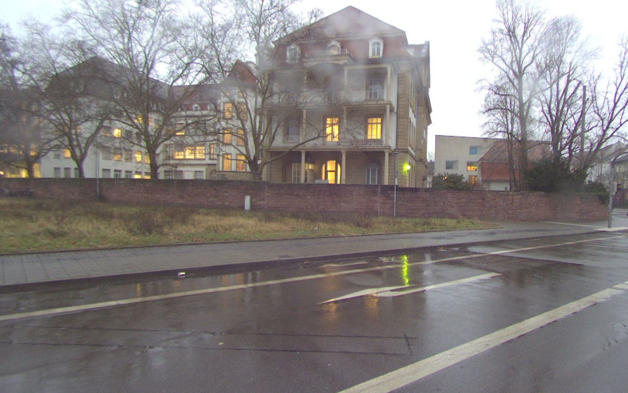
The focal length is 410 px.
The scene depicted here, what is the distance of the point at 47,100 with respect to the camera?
3926 cm

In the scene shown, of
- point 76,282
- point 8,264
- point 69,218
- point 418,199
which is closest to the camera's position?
point 76,282

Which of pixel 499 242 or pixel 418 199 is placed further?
pixel 418 199

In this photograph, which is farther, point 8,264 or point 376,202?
point 376,202

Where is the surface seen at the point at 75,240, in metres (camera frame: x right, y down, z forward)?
(-6.14, 1.10, 10.86)

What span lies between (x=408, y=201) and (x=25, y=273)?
25753 mm

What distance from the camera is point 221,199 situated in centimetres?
3477

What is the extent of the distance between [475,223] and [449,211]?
7.57m

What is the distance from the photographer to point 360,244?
1288cm

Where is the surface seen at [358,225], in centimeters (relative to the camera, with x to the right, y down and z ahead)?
(199, 124, 1783)

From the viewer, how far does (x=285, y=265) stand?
9621 mm

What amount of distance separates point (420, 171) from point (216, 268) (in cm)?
4688

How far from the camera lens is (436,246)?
13.5m

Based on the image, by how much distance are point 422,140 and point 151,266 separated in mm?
51646

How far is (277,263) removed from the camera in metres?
9.77

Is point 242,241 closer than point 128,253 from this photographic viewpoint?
No

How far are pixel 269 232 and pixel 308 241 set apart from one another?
6.08 feet

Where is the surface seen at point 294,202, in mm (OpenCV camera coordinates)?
(-1520, 451, 32371)

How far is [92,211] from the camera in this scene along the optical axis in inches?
628

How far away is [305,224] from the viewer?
1705 cm

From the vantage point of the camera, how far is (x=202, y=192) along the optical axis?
3546 cm

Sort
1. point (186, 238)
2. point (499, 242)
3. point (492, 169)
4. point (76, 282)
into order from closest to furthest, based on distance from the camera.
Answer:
point (76, 282) → point (186, 238) → point (499, 242) → point (492, 169)

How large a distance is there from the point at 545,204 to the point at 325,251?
2727 centimetres
